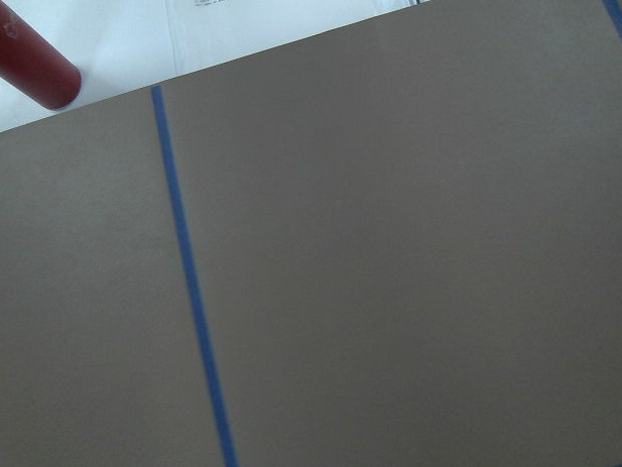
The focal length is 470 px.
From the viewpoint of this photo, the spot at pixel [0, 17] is 46.7 centimeters away.
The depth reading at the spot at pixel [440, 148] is 38.4 centimeters.
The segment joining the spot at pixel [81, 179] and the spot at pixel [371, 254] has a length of 27.4 centimeters.
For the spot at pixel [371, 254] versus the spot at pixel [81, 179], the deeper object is the spot at pixel [81, 179].
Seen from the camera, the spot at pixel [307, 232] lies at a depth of 38.6 centimeters.
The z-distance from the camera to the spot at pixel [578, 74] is 38.0 centimeters.
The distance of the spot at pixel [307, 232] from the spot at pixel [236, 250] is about 6.2 centimeters.
